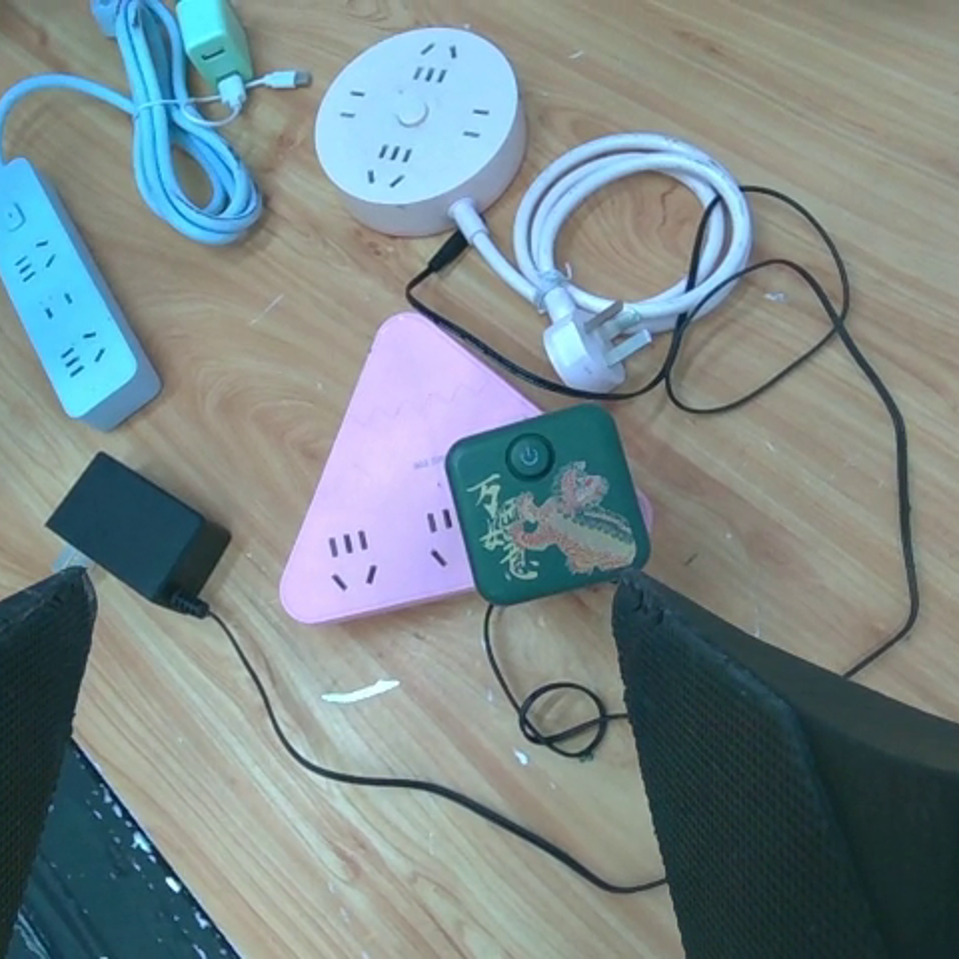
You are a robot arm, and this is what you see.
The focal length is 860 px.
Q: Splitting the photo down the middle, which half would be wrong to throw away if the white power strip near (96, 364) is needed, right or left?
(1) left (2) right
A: 1
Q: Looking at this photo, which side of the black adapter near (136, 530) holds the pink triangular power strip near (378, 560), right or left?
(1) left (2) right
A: 2
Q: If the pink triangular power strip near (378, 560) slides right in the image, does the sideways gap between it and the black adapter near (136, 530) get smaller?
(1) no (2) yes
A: 1
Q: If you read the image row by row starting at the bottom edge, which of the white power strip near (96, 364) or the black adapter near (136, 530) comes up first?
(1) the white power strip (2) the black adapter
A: 2
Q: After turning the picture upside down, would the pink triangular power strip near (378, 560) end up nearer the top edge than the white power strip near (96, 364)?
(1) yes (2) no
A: 1
